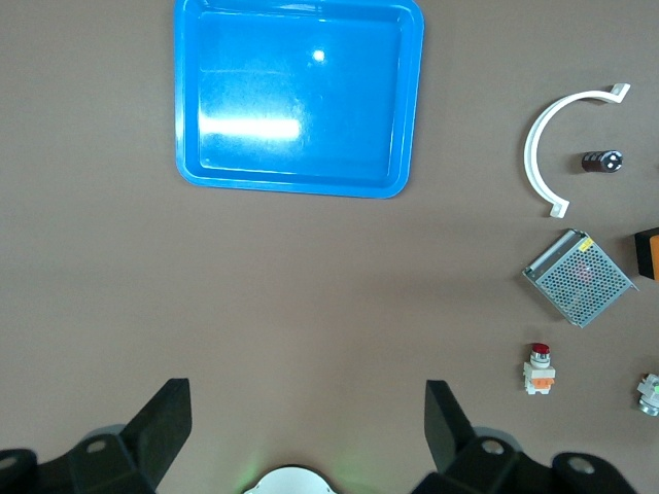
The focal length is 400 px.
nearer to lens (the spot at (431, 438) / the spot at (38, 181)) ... spot at (431, 438)
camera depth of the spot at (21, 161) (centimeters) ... 59
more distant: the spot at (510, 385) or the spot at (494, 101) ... spot at (510, 385)
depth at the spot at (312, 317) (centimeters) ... 64
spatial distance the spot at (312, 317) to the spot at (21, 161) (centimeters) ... 50
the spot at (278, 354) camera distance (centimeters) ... 66
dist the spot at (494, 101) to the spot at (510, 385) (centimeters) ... 45
